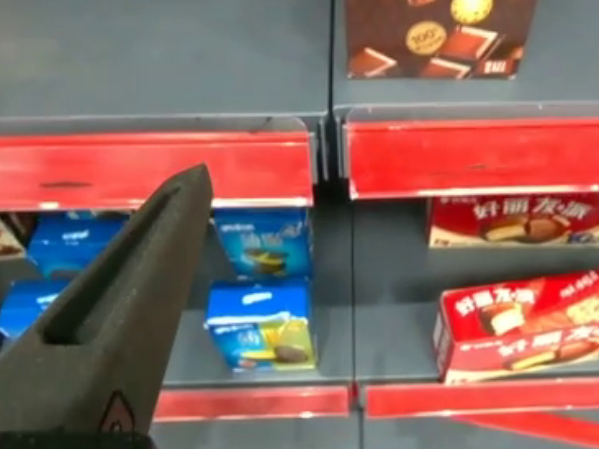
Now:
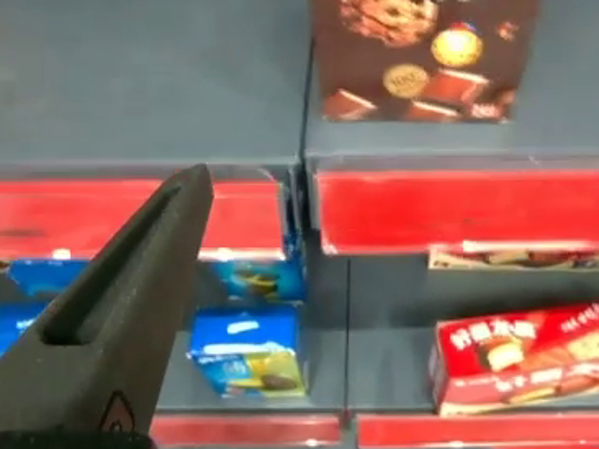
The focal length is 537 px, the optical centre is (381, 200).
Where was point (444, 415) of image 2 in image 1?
[448, 383]
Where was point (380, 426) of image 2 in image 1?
[387, 396]
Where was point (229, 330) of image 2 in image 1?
[244, 301]
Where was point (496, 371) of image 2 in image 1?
[499, 335]
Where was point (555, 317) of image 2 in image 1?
[554, 284]
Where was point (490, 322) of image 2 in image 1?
[492, 289]
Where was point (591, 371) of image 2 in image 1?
[589, 334]
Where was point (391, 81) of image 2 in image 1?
[413, 38]
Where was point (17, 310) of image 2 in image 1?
[36, 287]
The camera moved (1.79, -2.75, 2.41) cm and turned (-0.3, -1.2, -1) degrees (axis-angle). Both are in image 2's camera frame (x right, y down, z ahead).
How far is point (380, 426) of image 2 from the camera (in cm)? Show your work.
Match in image 1: (387, 396)
Lens distortion: small
With the camera's turn undone = (387, 396) rotated by (0.3, 1.2, 1) degrees = (395, 393)
Parallax in y = 393 − 426 = -33 px
Pixels from centre = 393 − 200 = 193 px
Depth = (focal length × move down − pixels from centre × move ahead) ÷ parallax = (537 × (-2.75) − 193 × 2.41) ÷ (-33) = (-1476.75 − 465.13) ÷ (-33) = -1941.88 ÷ (-33) = 58.8 cm
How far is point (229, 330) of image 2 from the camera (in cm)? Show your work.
Match in image 1: (244, 301)
Lens distortion: small
With the camera's turn undone = (244, 301) rotated by (0.3, 1.2, 1) degrees = (254, 295)
Parallax in y = 295 − 330 = -35 px
Pixels from centre = 295 − 200 = 95 px
Depth = (focal length × move down − pixels from centre × move ahead) ÷ parallax = (537 × (-2.75) − 95 × 2.41) ÷ (-35) = (-1476.75 − 228.95) ÷ (-35) = -1705.7 ÷ (-35) = 48.7 cm
